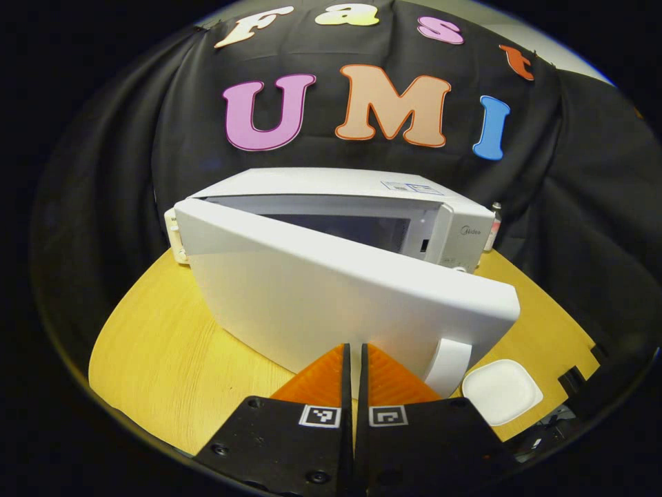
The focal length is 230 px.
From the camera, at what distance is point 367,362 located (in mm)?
113

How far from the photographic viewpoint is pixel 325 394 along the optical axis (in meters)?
0.08

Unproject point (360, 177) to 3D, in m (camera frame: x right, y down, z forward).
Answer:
(0.044, -0.128, 0.333)

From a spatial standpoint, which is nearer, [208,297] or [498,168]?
[208,297]

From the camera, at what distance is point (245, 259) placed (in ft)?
0.55

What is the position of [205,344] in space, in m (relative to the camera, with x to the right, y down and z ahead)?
(-0.213, 0.174, 0.288)

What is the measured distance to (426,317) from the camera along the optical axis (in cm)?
10.8

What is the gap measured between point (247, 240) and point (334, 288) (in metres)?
0.07

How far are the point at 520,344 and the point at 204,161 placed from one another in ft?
3.25

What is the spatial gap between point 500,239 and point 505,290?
89.4cm

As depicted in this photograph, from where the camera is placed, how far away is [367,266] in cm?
11.9

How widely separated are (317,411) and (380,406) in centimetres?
2.5

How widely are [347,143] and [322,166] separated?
0.10 m

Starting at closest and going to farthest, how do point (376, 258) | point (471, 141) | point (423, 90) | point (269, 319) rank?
point (376, 258), point (269, 319), point (423, 90), point (471, 141)

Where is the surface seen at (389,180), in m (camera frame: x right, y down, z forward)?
(0.090, -0.124, 0.328)

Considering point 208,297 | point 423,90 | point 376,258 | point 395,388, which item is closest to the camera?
point 395,388

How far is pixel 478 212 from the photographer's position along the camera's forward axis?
0.726 ft

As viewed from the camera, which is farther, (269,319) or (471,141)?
(471,141)

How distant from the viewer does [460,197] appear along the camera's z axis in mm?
269

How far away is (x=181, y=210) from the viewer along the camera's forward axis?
0.20 meters

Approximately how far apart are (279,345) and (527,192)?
3.306ft

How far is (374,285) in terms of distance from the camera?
0.376 feet

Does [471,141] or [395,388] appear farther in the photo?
[471,141]
